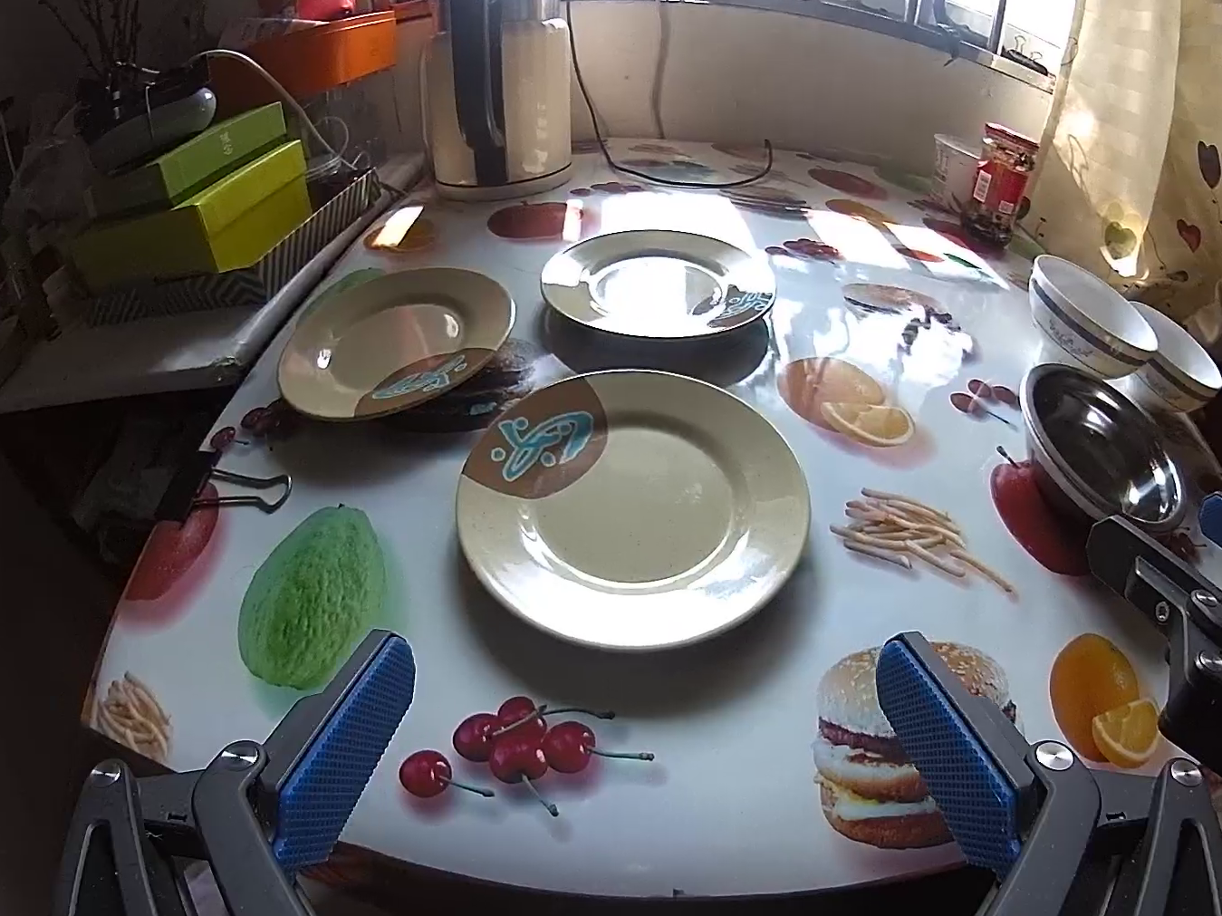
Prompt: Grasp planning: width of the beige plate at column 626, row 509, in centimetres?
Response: About 14 cm.

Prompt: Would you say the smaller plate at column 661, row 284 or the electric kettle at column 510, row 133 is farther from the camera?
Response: The electric kettle is further.

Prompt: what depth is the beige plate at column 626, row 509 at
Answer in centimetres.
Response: Approximately 23 cm.

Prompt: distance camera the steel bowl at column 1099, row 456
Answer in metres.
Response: Approximately 0.26 m.

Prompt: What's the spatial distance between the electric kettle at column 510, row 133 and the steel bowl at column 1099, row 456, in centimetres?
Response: 52 cm or so.

